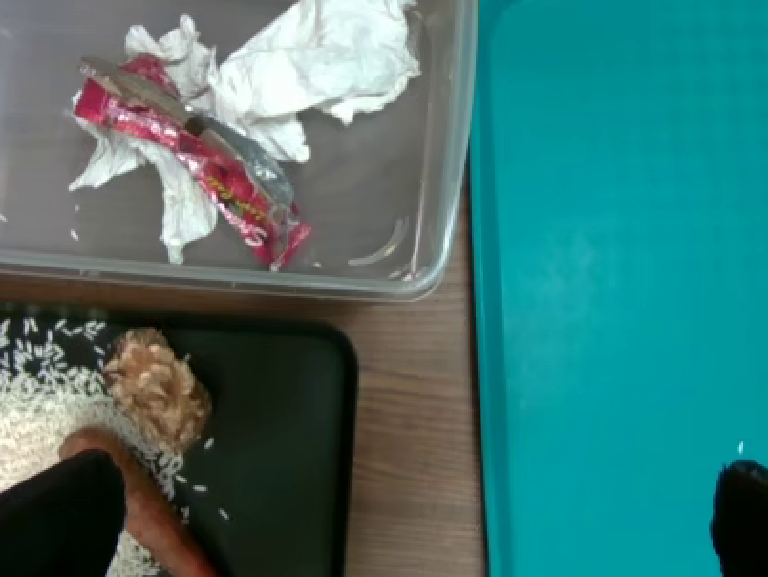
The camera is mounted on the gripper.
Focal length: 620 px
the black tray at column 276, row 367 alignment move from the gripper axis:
left 0.080 m, down 0.131 m
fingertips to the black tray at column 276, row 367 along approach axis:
0.214 m
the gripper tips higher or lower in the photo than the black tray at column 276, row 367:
lower
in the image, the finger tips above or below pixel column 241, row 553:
above
